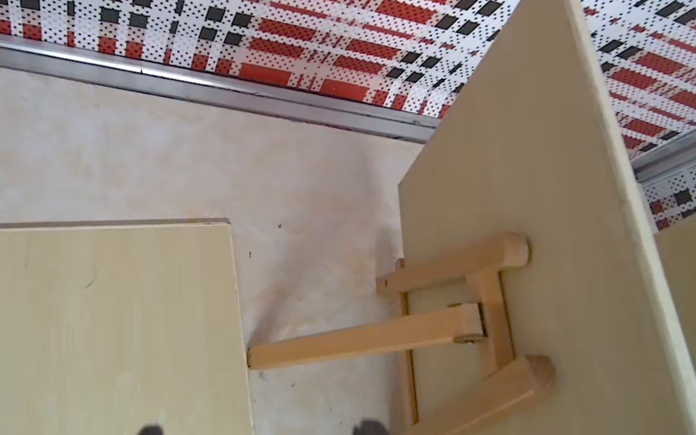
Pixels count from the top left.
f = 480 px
Q: Give the 3D distance separating the spot at pixel x=248, y=239 and the spot at pixel x=676, y=85. (in cm) Format: JSON
A: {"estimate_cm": 62.6}
Q: What is the direct line distance between the spot at pixel x=374, y=54 and the spot at pixel x=81, y=240, in cm? Format: JSON
A: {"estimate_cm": 40.0}
Q: Tell me the distance from the viewpoint to the spot at pixel x=374, y=54. (in cm) Format: JSON
A: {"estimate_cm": 60.7}
Q: Need the camera-distance difference: the spot at pixel x=676, y=85 minus the spot at pixel x=248, y=239. (in cm) Format: JSON
A: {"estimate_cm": 24.3}
